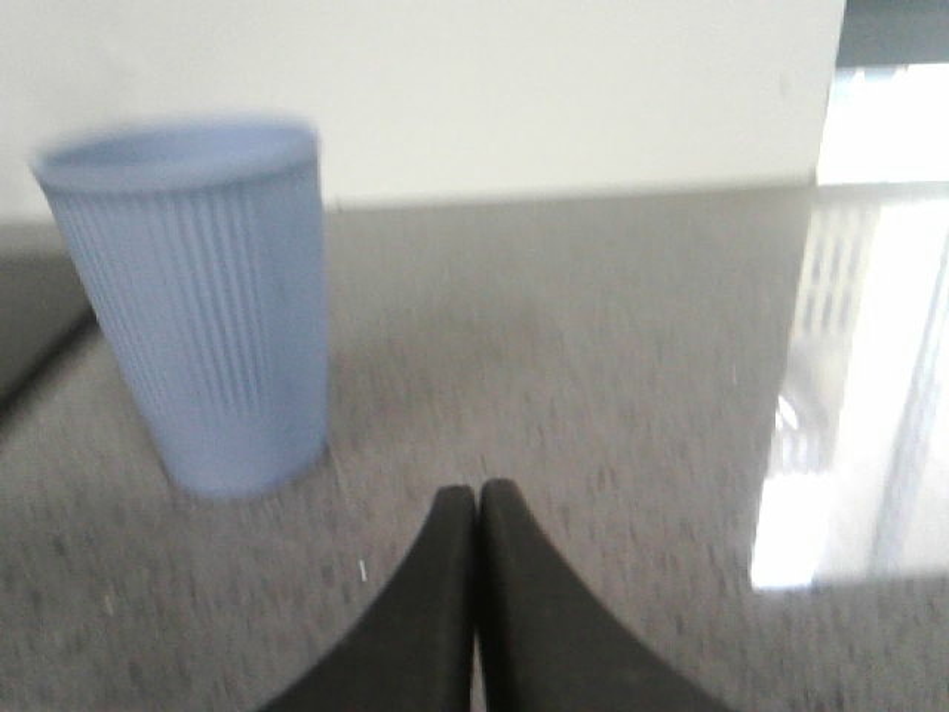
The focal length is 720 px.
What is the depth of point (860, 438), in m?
0.270
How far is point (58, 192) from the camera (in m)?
0.194
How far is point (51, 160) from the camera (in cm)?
21.7
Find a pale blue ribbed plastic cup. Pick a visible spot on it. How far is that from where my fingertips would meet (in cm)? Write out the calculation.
Where the fingertips would meet: pixel (484, 537), depth ≈ 11.7 cm
Pale blue ribbed plastic cup: pixel (189, 221), depth ≈ 19.4 cm
Forward = object depth − fingertip depth = 19.4 − 11.7 = 7.7 cm
Right of the fingertips ≈ -7.8 cm
Down from the fingertips ≈ -6.3 cm
Total distance = √(forward² + right² + down²) = √(7.7² + (-7.8)² + (-6.3)²) = 12.6 cm
